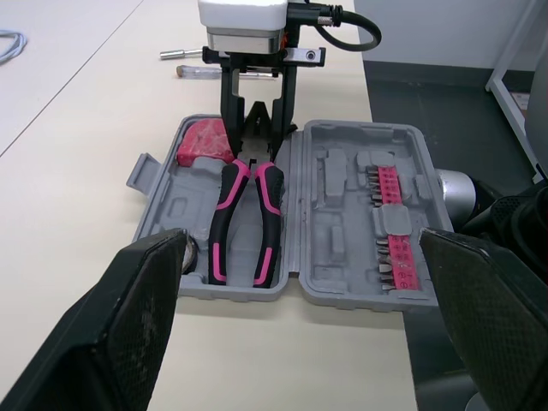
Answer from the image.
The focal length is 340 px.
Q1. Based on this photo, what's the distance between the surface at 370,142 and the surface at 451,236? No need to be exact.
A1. Around 27 cm

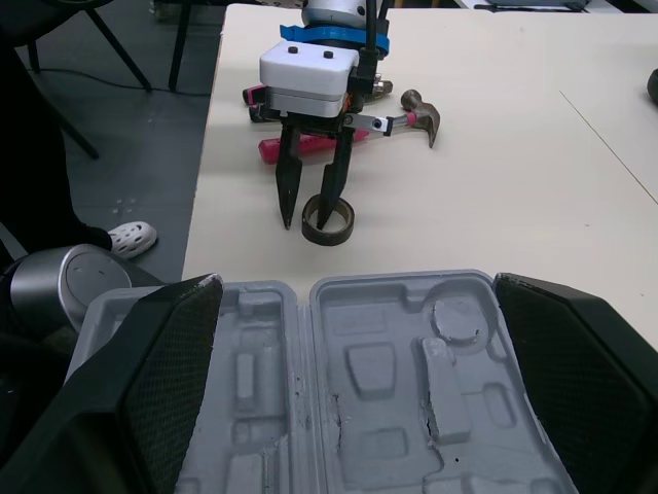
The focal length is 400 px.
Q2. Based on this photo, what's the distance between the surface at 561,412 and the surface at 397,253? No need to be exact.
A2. Around 22 cm

